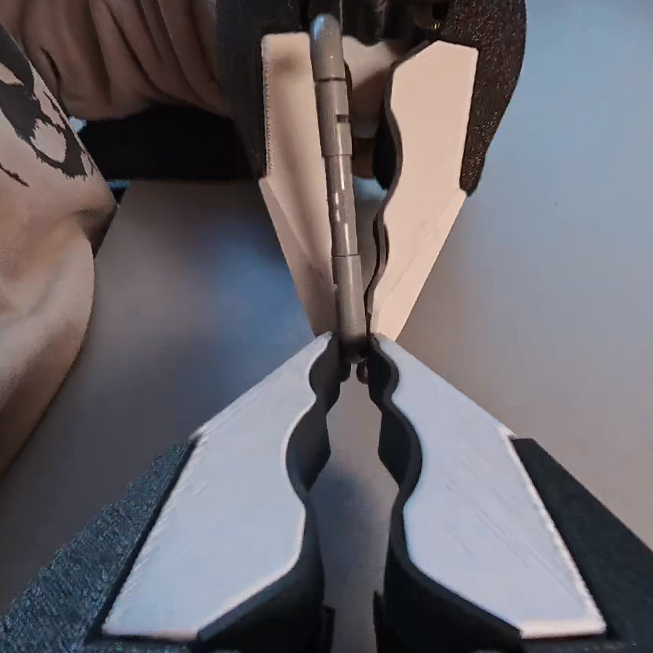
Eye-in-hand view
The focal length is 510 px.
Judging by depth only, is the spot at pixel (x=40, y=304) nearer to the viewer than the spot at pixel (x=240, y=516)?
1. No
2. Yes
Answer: 1. No
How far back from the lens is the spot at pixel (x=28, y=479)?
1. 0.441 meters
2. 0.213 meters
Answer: 2. 0.213 meters
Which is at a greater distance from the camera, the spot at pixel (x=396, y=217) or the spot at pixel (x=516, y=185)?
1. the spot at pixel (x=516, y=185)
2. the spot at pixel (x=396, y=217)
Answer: 1. the spot at pixel (x=516, y=185)
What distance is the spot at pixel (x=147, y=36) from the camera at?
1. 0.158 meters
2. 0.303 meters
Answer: 2. 0.303 meters
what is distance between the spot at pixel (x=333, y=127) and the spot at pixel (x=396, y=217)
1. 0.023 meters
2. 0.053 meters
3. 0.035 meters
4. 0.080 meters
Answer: 3. 0.035 meters
